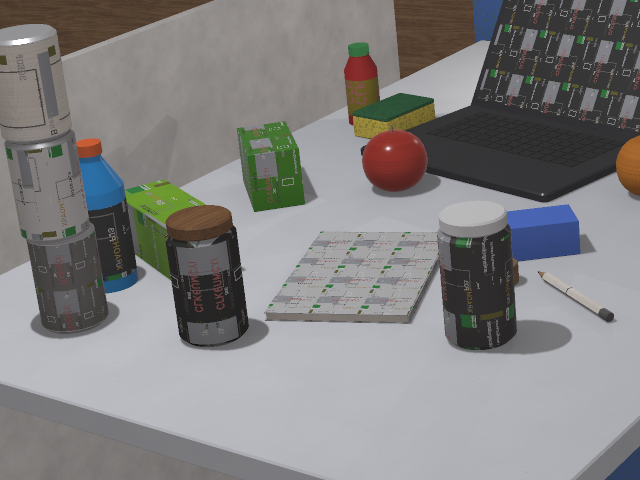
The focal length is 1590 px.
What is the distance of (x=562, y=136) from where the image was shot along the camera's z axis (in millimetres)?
2144

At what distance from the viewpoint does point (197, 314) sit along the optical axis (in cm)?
164.6

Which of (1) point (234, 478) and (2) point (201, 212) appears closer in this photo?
(2) point (201, 212)

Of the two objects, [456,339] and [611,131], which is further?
[611,131]

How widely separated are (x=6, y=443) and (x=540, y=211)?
861 millimetres

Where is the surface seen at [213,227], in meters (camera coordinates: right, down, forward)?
(-0.108, -0.013, 1.617)

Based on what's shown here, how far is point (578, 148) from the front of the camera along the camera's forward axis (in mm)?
2092

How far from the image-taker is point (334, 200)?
80.33 inches

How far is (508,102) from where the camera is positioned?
227.4cm

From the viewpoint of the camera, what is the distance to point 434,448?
1417mm

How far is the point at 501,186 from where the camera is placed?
6.563ft

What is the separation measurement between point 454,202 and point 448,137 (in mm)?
222

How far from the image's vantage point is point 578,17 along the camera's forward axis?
221.7 centimetres

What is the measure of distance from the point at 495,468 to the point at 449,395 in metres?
0.146

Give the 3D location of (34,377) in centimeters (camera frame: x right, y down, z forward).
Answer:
(-29.4, 14.1, 163.9)

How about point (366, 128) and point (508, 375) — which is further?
point (366, 128)

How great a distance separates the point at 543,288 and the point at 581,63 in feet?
1.890
